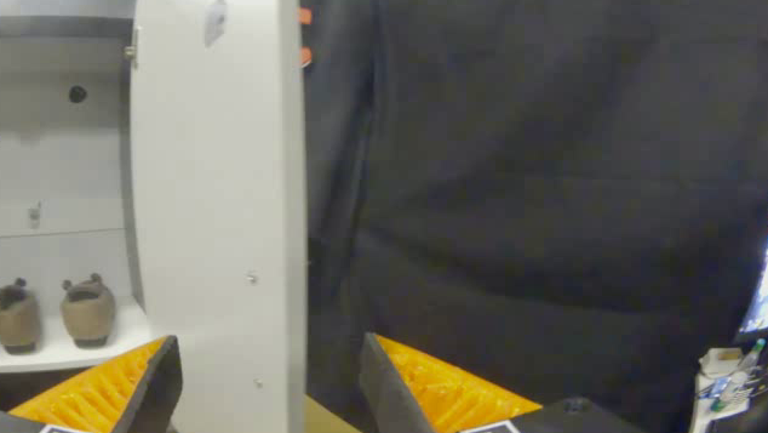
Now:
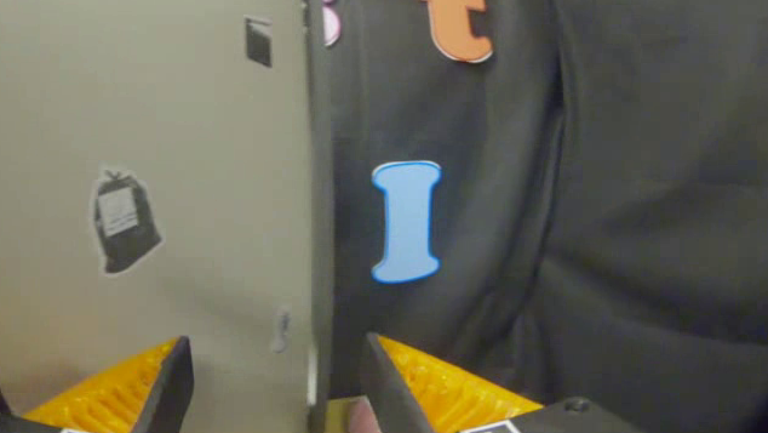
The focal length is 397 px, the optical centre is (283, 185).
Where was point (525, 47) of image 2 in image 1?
[344, 54]
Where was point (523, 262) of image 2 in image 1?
[338, 234]
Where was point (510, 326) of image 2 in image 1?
[337, 289]
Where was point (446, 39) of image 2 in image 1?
hidden
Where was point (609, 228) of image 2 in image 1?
[412, 205]
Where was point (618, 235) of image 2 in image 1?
[420, 211]
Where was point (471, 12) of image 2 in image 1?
[301, 23]
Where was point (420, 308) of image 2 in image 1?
hidden
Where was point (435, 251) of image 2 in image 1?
hidden
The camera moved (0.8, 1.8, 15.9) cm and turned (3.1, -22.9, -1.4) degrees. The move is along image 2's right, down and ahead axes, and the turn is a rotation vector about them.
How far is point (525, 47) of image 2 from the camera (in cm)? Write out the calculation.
In image 1: (344, 54)
Lens distortion: too large to triangulate
Estimated depth ≈ 73.8 cm
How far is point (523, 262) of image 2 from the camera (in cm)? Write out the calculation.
In image 1: (338, 234)
Lens distortion: too large to triangulate
Estimated depth ≈ 79.3 cm
